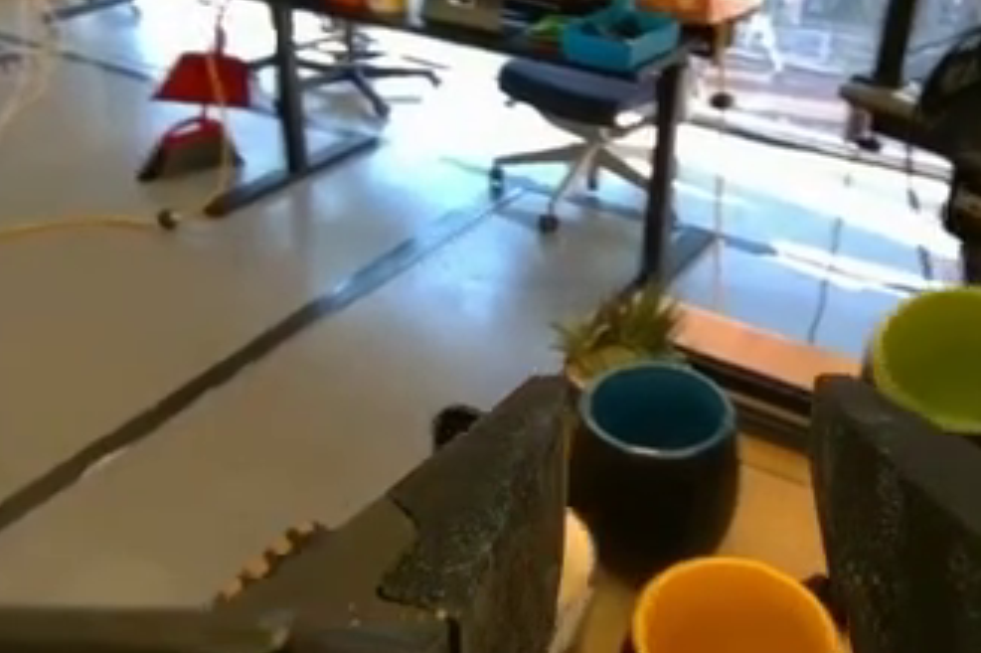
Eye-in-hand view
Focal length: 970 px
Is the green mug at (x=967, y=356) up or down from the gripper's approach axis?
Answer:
down
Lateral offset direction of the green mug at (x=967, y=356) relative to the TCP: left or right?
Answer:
right
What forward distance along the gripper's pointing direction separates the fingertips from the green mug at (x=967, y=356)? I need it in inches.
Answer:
12.3in
